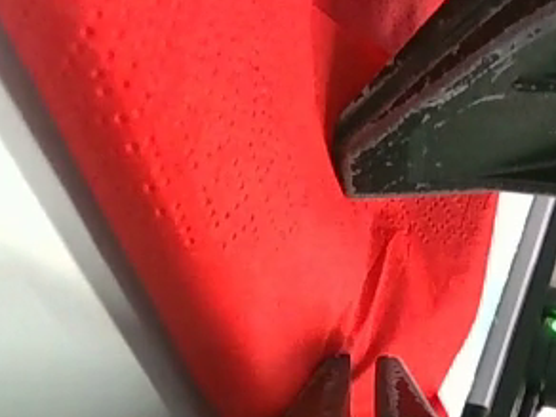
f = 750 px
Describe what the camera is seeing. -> A close-up view is mostly filled by a red sheet that looks like a napkin or cloth, with small dimples and some creases. A dark piece with worn edges comes in from the upper right, and more dark parts show at the bottom edge. A pale surface with a grey edge is visible on the left.
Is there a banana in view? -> No, there is no banana in view.
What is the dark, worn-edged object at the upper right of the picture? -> Probably a gripper finger
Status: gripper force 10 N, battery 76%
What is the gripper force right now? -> 10 N
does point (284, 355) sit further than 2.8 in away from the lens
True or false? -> true
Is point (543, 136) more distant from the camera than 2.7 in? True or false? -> true
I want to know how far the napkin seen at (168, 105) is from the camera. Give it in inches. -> 3.3 in
